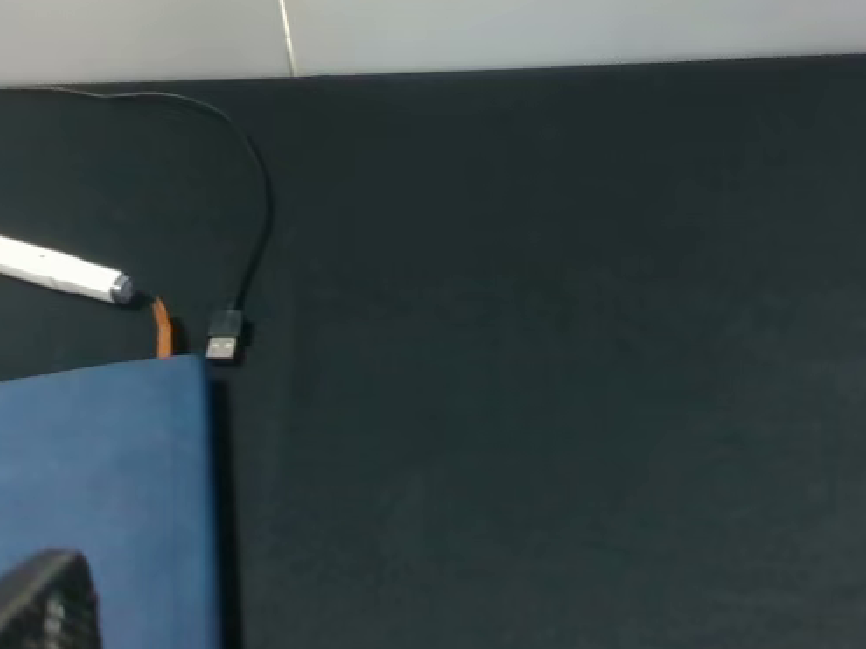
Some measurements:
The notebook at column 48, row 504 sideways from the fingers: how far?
0.156 m left
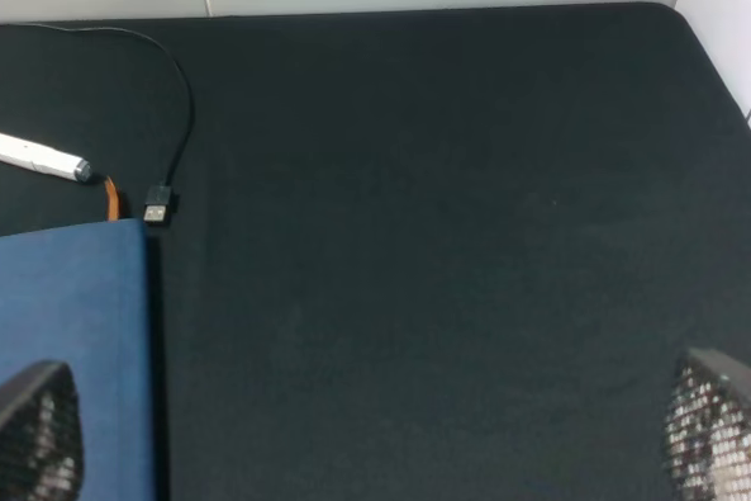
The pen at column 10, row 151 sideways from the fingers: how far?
0.217 m left
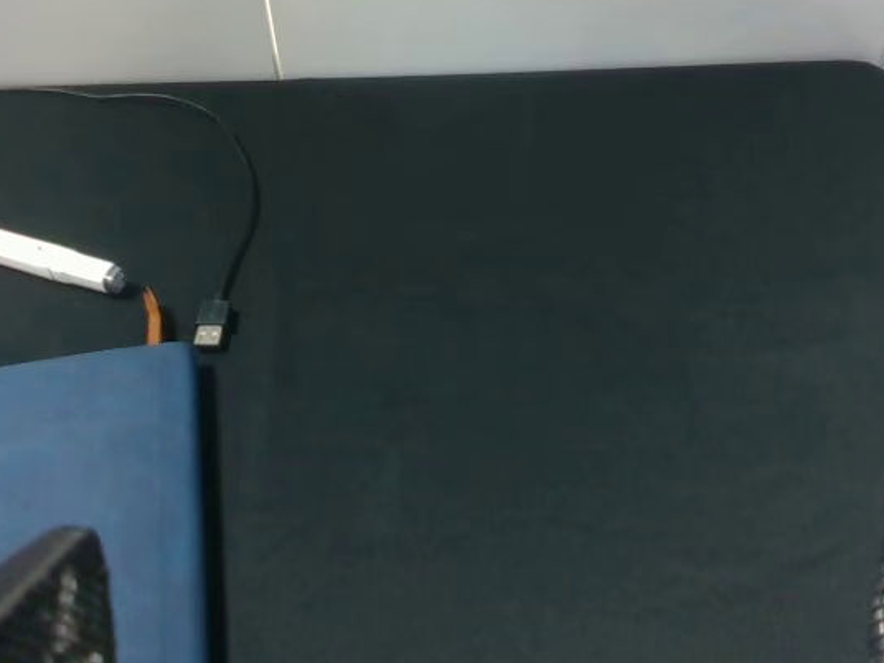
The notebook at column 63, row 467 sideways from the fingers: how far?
0.156 m left
